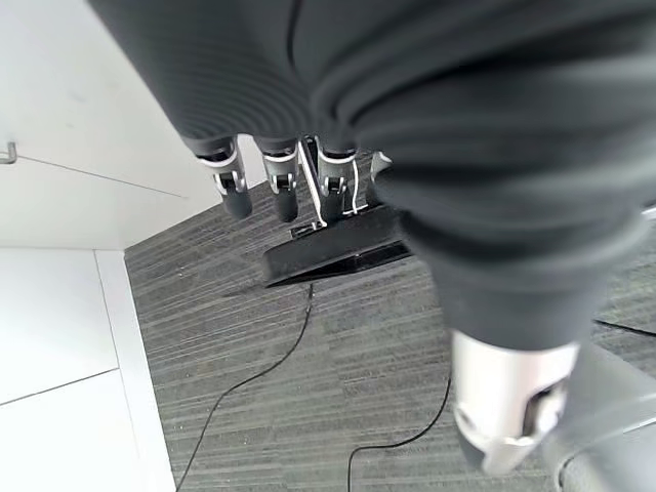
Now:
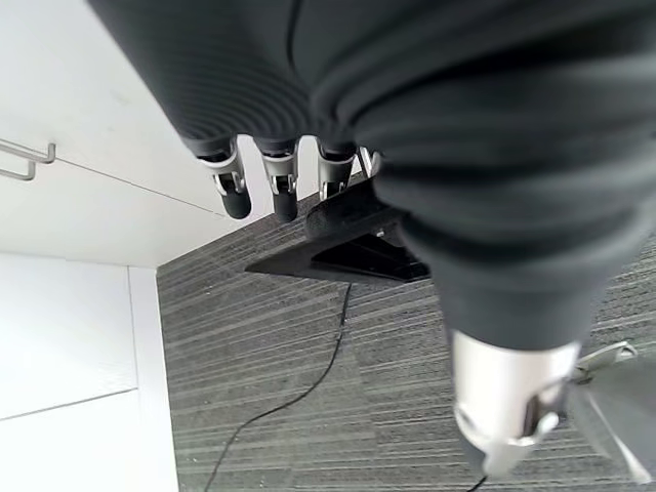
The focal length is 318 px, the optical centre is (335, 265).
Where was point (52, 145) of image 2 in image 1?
[12, 144]
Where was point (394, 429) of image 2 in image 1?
[358, 386]
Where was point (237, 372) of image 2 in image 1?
[215, 346]
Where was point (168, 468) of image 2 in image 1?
[156, 437]
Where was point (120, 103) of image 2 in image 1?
[79, 103]
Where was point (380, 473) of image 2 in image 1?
[348, 422]
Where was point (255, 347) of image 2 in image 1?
[231, 323]
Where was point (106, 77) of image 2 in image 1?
[64, 81]
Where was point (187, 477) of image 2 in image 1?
[175, 442]
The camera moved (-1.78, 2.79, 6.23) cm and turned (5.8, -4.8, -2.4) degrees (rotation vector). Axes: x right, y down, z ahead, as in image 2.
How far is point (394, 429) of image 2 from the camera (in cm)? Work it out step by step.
Match in image 1: (358, 386)
Lens distortion: small
Without the rotation = (358, 386) rotated by (-5.8, 4.8, 2.4) degrees = (381, 427)
Parallax in x = 381 - 394 = -13 px
Pixels from centre = 381 - 335 = 46 px
Depth = (focal length * move right - pixels from centre * move ahead) / parallax = (318 * (-1.78) - 46 * 6.23) / (-13) = (-566.04 - 286.58) / (-13) = -852.62 / (-13) = 65.6 cm
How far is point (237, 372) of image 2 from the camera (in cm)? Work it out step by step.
Match in image 1: (215, 346)
Lens distortion: small
Without the rotation = (215, 346) rotated by (-5.8, 4.8, 2.4) degrees = (238, 374)
Parallax in y = 374 - 372 = 2 px, too small to triangulate
Depth by eye ~ 83.8 cm
